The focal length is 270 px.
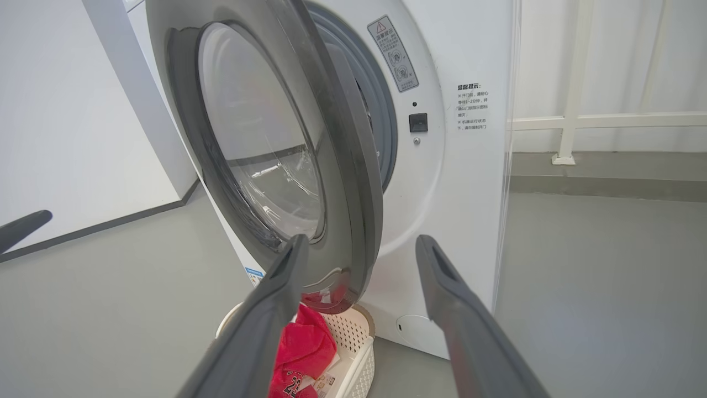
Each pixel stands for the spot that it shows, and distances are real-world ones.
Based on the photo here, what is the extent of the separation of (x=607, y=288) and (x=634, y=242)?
20.1 cm

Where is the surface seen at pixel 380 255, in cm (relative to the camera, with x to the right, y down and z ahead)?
(4.5, 8.7, 41.4)

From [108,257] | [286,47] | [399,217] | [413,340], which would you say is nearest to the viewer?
[286,47]

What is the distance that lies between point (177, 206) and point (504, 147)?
1646 mm

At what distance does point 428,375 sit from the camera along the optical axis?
0.462 meters

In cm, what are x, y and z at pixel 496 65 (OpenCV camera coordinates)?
(12.7, -11.8, 22.9)

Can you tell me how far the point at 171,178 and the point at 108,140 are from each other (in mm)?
323

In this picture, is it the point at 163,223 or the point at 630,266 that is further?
the point at 163,223

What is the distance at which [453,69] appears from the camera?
245mm

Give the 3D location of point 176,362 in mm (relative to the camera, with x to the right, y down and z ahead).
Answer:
(-400, 373, 584)

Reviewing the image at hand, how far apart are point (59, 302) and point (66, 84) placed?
3.097ft

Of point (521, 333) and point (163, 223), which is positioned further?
point (163, 223)

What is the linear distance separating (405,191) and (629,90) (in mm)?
875

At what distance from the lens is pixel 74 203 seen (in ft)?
4.328

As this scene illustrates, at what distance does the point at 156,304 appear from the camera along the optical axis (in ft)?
2.547

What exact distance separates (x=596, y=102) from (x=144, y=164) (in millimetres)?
1886

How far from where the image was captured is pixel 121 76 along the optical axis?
1170mm

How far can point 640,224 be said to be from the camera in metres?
0.670

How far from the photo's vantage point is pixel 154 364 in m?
0.589

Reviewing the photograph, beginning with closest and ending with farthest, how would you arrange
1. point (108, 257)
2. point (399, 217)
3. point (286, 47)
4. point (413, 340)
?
point (286, 47) → point (399, 217) → point (413, 340) → point (108, 257)

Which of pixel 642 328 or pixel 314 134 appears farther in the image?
pixel 642 328

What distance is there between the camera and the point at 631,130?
78.8 cm

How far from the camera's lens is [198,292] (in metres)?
0.795
